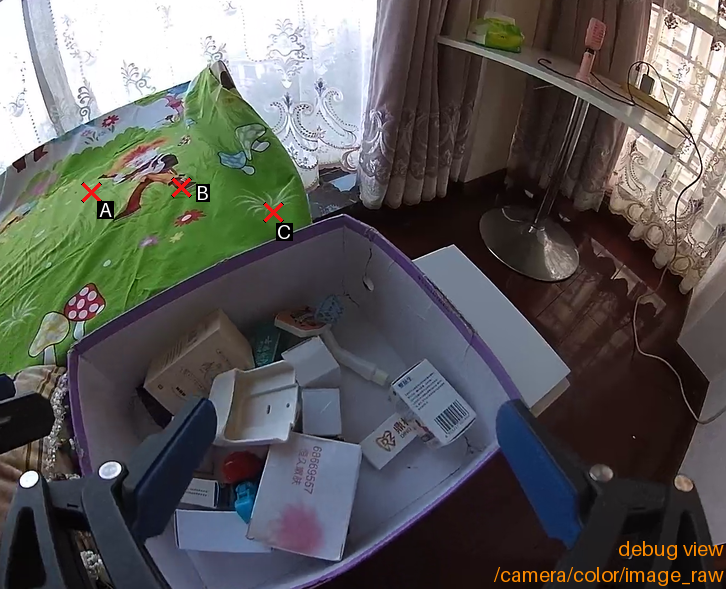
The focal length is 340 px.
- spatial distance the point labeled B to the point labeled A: 19.9 cm
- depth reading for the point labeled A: 39.4 cm
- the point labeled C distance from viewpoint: 33.1 cm
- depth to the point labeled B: 37.5 cm
